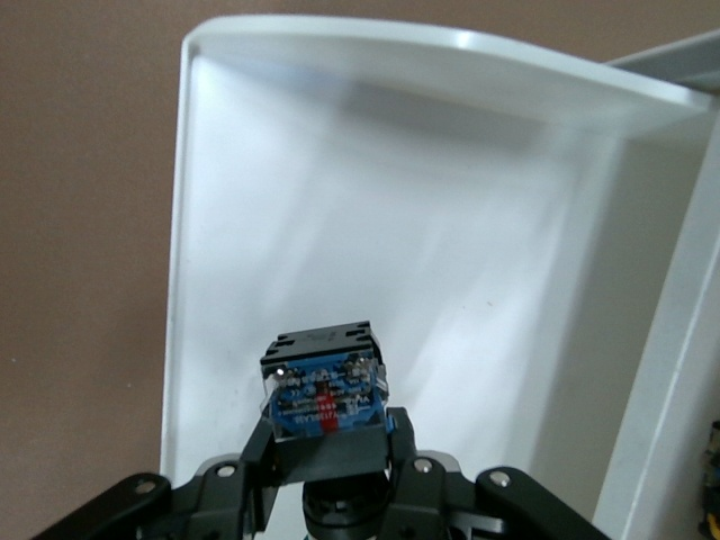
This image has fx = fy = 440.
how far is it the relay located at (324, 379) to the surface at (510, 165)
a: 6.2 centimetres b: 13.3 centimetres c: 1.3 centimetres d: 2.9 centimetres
b: 13.3 centimetres
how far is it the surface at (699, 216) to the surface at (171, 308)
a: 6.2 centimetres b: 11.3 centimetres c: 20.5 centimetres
c: 20.5 centimetres
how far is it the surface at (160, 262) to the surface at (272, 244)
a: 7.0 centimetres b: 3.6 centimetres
a: 7.0 centimetres
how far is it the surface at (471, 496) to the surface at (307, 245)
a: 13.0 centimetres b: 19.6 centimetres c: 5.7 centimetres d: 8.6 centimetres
a: 13.0 centimetres
